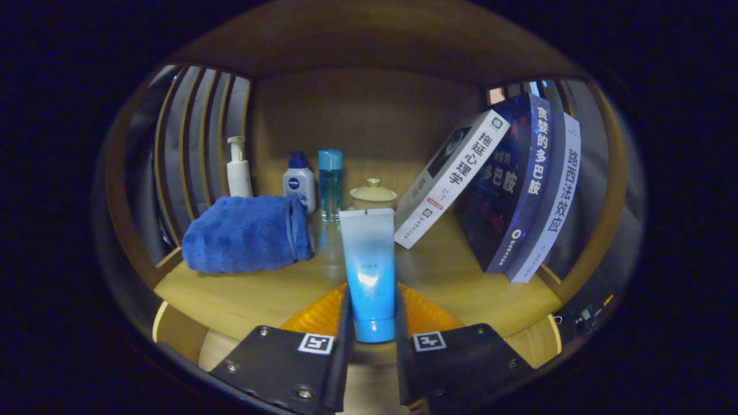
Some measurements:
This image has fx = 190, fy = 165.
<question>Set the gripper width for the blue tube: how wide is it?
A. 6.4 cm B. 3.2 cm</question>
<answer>B</answer>
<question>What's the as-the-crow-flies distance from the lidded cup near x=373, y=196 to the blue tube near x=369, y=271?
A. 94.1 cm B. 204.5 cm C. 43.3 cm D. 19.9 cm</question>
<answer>D</answer>
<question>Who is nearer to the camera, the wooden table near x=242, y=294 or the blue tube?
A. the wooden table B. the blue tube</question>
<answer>B</answer>
